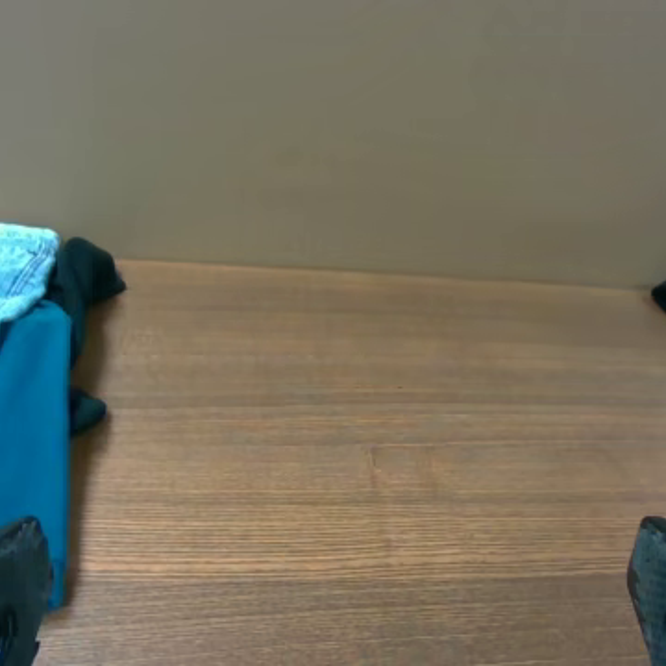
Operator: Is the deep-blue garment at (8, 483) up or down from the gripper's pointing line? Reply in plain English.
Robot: To aim directly at the deep-blue garment at (8, 483), the end effector must shift, in its own frame, down.
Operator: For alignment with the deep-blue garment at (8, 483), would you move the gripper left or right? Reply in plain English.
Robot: The deep-blue garment at (8, 483) is positioned to the gripper's left.
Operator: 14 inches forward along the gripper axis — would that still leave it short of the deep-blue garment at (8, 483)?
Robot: No.
